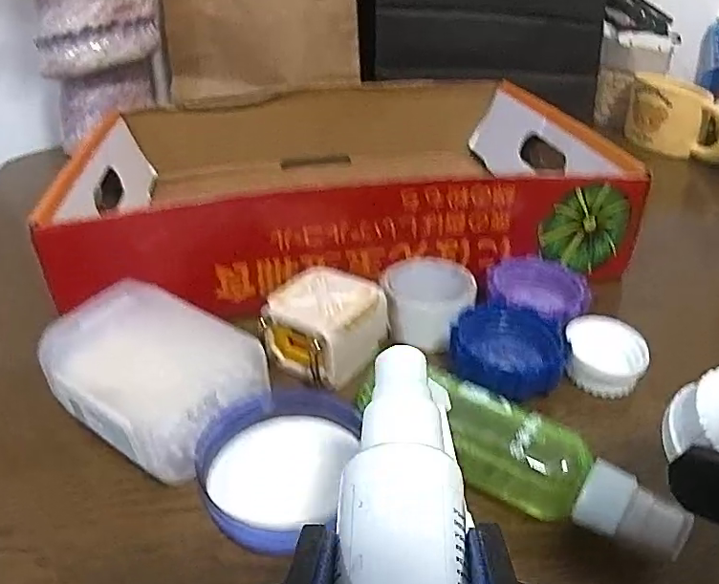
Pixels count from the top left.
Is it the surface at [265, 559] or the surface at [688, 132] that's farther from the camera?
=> the surface at [688, 132]
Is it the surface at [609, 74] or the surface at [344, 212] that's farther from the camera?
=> the surface at [609, 74]
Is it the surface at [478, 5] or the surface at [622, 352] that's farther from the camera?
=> the surface at [478, 5]
